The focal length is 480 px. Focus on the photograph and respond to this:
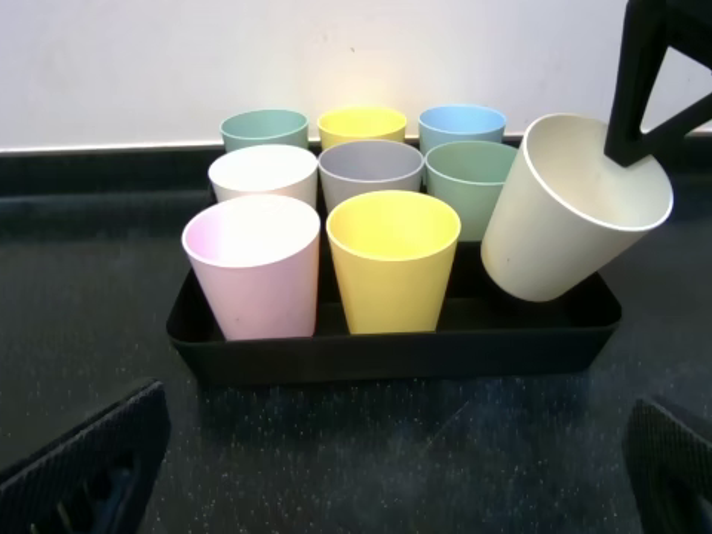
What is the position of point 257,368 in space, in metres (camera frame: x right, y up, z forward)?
(-0.057, -0.059, 0.278)

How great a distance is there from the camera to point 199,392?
0.950ft

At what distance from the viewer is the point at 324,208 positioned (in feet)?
1.200

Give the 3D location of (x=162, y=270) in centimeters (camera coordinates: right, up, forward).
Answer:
(-15.6, -0.3, 39.2)

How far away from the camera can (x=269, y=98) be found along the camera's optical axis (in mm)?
456

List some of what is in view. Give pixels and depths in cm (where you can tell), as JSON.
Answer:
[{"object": "cream cup", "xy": [568, 208]}, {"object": "pink cup", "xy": [252, 267], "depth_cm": 23.8}, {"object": "tray", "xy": [396, 349], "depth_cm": 26.7}, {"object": "yellow cup", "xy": [393, 260]}]

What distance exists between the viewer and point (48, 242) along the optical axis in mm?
432

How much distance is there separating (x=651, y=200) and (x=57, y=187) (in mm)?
527

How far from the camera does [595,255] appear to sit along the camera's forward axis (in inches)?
9.14

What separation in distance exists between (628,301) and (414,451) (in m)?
0.203

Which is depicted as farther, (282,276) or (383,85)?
(383,85)

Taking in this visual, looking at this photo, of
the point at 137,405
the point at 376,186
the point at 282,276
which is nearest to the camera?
the point at 137,405

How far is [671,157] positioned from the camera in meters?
0.490

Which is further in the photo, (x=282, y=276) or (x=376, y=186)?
(x=376, y=186)

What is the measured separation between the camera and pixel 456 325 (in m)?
0.327

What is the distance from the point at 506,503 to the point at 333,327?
15.3cm

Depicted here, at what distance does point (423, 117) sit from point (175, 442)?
31.0cm

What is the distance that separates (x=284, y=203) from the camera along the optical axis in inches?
11.42
